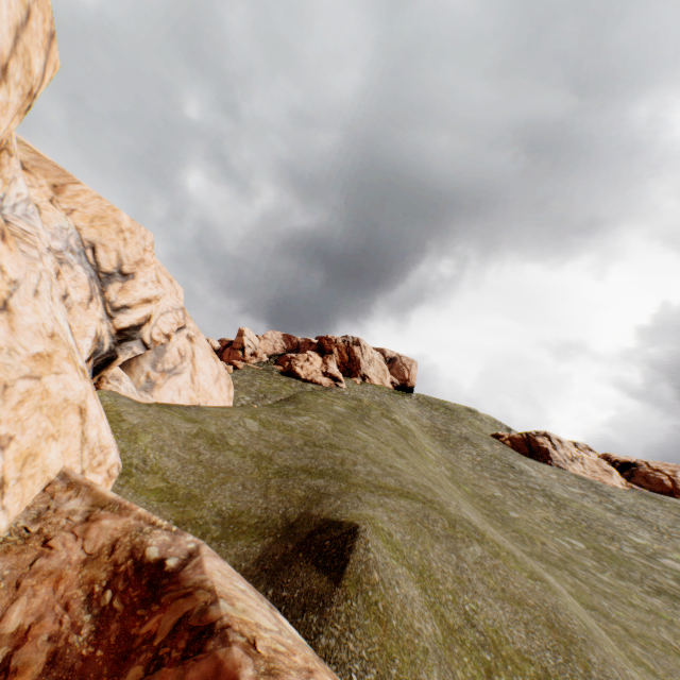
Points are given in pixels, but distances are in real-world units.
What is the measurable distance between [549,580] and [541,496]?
909 inches

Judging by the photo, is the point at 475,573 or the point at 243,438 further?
the point at 243,438

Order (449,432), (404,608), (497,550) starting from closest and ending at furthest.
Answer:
(404,608)
(497,550)
(449,432)

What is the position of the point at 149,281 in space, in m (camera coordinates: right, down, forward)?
(-7.77, -2.40, 13.85)

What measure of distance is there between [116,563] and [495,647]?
6.57m

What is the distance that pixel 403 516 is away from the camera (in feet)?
28.9

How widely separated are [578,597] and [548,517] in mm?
13005

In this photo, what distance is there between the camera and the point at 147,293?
13.8 m

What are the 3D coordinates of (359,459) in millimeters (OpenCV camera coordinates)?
(773, 4702, 13375)

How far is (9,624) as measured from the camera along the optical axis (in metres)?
4.18

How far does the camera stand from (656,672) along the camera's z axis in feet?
31.1

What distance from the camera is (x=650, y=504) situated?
35.5m

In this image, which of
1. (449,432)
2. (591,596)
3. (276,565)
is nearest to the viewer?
(276,565)

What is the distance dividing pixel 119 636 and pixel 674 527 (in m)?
41.3

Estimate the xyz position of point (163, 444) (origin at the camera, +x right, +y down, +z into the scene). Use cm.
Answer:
(-570, 337, 1095)

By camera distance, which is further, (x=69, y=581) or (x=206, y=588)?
(x=69, y=581)

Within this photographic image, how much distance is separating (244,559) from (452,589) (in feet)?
14.1

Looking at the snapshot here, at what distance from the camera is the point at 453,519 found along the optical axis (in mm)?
9555

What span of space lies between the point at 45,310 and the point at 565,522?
3091 centimetres

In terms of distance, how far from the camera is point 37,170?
11.9 m

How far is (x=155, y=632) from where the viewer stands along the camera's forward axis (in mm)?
4078

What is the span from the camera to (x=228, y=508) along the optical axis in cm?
890

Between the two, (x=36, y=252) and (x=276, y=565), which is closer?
(x=276, y=565)
